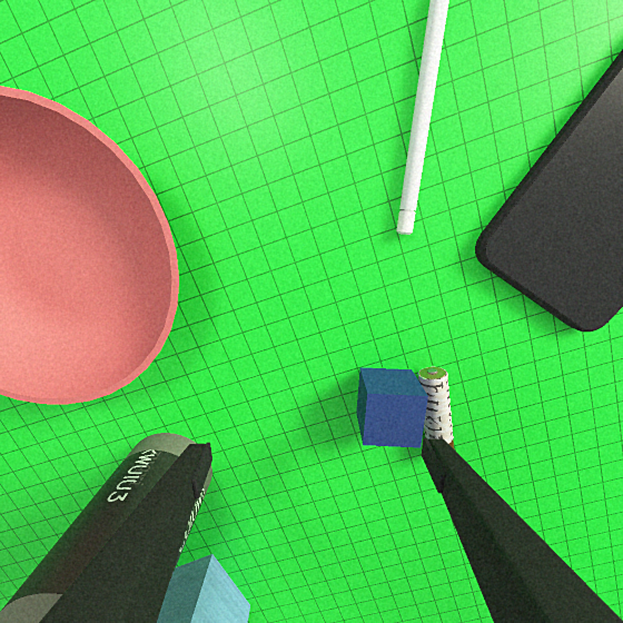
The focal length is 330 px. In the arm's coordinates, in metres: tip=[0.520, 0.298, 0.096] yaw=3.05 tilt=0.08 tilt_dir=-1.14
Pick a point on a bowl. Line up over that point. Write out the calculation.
Bowl: at (76, 258)
Spot straight below the gripper: (317, 380)
Gap right in the image ≈ -0.118 m
Gap up in the image ≈ 0.067 m
Image right, in the arm's axes = (cos(yaw), sin(yaw)) = (cos(3.05), sin(3.05)) = (-0.996, 0.091)
Image up, in the arm's axes = (-sin(yaw), cos(yaw)) = (-0.091, -0.996)
Move = gap right * image right + gap up * image up = -0.118 * (-0.996, 0.091) + 0.067 * (-0.091, -0.996) = (0.111, -0.077) m
Goal = tip + move = (0.520, 0.298) + (0.111, -0.077) = (0.631, 0.221) m
Distance to move = sqrt(0.111^2 + (-0.077)^2) = 0.135 m
Lined up already (within 0.02 m)? 0.135 >= 0.02, so no
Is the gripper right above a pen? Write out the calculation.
Pen: at (422, 112)
Spot straight below the gripper: (317, 380)
Gap right in the image ≈ 0.044 m
Gap up in the image ≈ 0.127 m
Image right, in the arm's axes = (cos(yaw), sin(yaw)) = (cos(3.05), sin(3.05)) = (-0.996, 0.091)
Image up, in the arm's axes = (-sin(yaw), cos(yaw)) = (-0.091, -0.996)
Move = gap right * image right + gap up * image up = 0.044 * (-0.996, 0.091) + 0.127 * (-0.091, -0.996) = (-0.055, -0.122) m
Goal = tip + move = (0.520, 0.298) + (-0.055, -0.122) = (0.465, 0.176) m
Distance to move = sqrt((-0.055)^2 + (-0.122)^2) = 0.134 m
Lined up (within 0.02 m)? 0.134 >= 0.02, so no
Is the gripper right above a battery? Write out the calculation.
Battery: at (437, 404)
Spot straight below the gripper: (317, 380)
Gap right in the image ≈ 0.060 m
Gap up in the image ≈ -0.006 m
Image right, in the arm's axes = (cos(yaw), sin(yaw)) = (cos(3.05), sin(3.05)) = (-0.996, 0.091)
Image up, in the arm's axes = (-sin(yaw), cos(yaw)) = (-0.091, -0.996)
Move = gap right * image right + gap up * image up = 0.060 * (-0.996, 0.091) + (-0.006) * (-0.091, -0.996) = (-0.059, 0.011) m
Goal = tip + move = (0.520, 0.298) + (-0.059, 0.011) = (0.461, 0.309) m
Distance to move = sqrt((-0.059)^2 + 0.011^2) = 0.060 m
Lined up (within 0.02 m)? 0.060 >= 0.02, so no
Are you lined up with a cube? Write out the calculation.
Cube: at (391, 407)
Spot straight below the gripper: (317, 380)
Gap right in the image ≈ 0.033 m
Gap up in the image ≈ 0.000 m
Image right, in the arm's axes = (cos(yaw), sin(yaw)) = (cos(3.05), sin(3.05)) = (-0.996, 0.091)
Image up, in the arm's axes = (-sin(yaw), cos(yaw)) = (-0.091, -0.996)
Move = gap right * image right + gap up * image up = 0.033 * (-0.996, 0.091) + 0.000 * (-0.091, -0.996) = (-0.033, 0.003) m
Goal = tip + move = (0.520, 0.298) + (-0.033, 0.003) = (0.487, 0.301) m
Distance to move = sqrt((-0.033)^2 + 0.003^2) = 0.033 m
Lined up (within 0.02 m)? 0.033 >= 0.02, so no
